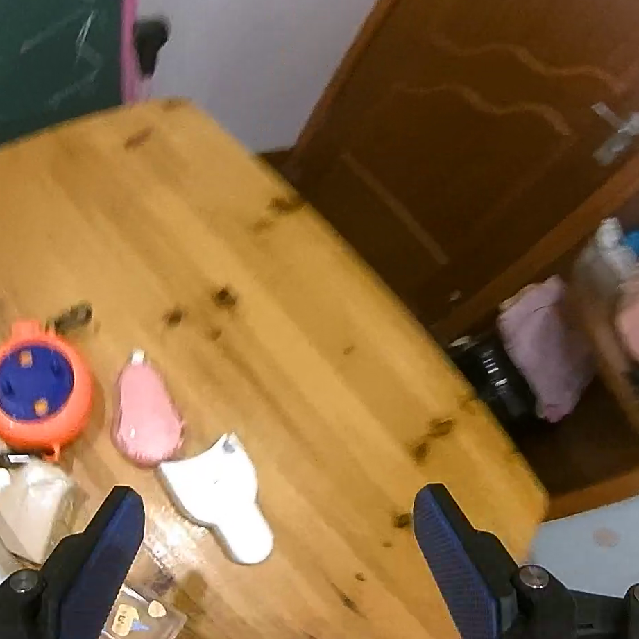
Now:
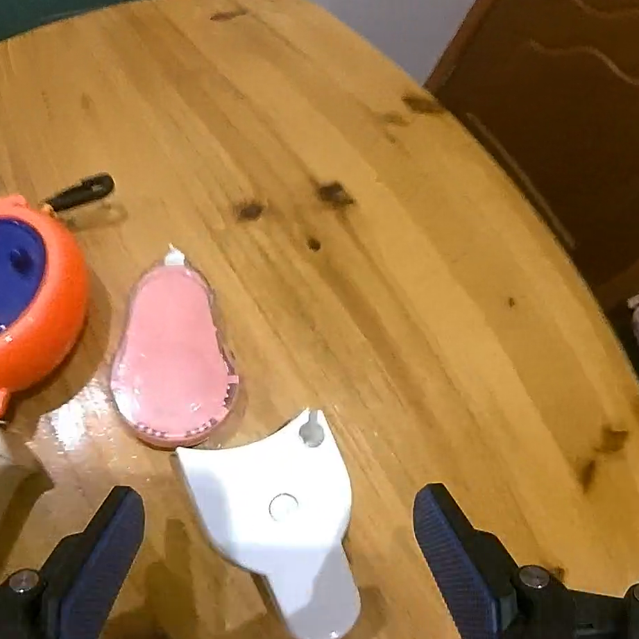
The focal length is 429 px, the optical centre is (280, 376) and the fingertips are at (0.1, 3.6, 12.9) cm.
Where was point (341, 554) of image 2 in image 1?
[257, 510]
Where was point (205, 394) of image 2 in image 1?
[170, 434]
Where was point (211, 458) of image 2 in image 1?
[177, 466]
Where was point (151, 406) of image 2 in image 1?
[142, 444]
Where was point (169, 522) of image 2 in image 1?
[159, 506]
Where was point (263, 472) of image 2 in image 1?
[206, 470]
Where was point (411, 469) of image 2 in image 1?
[290, 459]
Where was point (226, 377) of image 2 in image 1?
[179, 422]
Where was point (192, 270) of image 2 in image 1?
[149, 362]
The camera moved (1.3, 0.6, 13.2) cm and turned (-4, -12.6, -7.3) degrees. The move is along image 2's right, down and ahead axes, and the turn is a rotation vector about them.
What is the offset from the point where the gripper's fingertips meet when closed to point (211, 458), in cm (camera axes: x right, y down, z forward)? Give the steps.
Match in image 1: (177, 466)
Lens distortion: small
Without the rotation = (177, 466) rotated by (4, 12.6, 7.3) degrees = (265, 426)
Disparity in x = 265 - 211 = 54 px
Pixels from centre = 265 - 280 = -15 px
Depth = (focal length × move right - pixels from centre × move ahead) / disparity = (429 × 1.3 - (-15) × 13.2) / 54 = (557.7 - (-198)) / 54 = 755.7 / 54 = 14.0 cm
Right of the camera = (x - centre x) × depth / focal length = (211 - 280) × 14.0 / 429 = -2.3 cm
Down from the camera = (y - centre y) × depth / focal length = (458 - 376) × 14.0 / 429 = 2.7 cm
From the fingertips = (right, down, depth) - fingertips = (-2.3, 2.7, 14.0) - (0.1, 3.6, 12.9) = (-2.4, -0.9, 1.1) cm
If I closed now, would that point be between the fingertips? maybe
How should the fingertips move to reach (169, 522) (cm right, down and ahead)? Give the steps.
Match in image 1: (159, 506)
Lens distortion: too large to triangulate
Depth ≈ 14.8 cm
Right of the camera ≈ -4.1 cm
Down from the camera ≈ 5.4 cm
From the fingertips = (right, down, depth) - fingertips = (-4.1, 5.4, 14.8) - (0.1, 3.6, 12.9) = (-4.2, 1.8, 1.9) cm
If I closed now, would that point be between the fingertips? no
